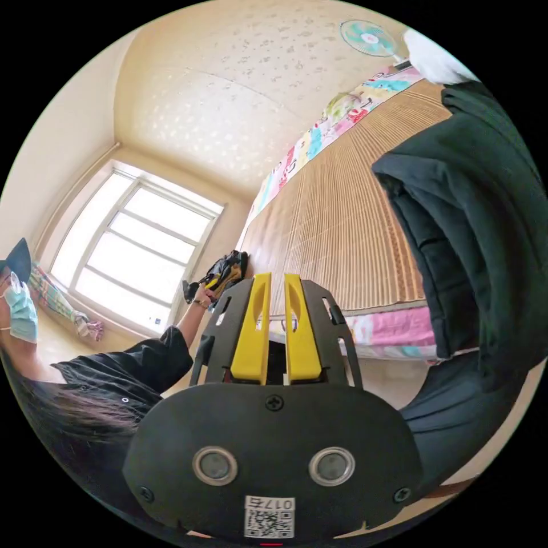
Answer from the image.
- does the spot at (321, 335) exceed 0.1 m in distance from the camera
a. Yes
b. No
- b. No
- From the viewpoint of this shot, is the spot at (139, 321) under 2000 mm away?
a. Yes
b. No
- a. Yes
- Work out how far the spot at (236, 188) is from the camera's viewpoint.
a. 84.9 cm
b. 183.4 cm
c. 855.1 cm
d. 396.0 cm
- b. 183.4 cm
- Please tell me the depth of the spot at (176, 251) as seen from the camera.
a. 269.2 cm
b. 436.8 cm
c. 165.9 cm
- c. 165.9 cm
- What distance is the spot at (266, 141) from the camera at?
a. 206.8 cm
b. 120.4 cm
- b. 120.4 cm
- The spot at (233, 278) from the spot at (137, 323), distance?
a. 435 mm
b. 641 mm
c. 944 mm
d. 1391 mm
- d. 1391 mm
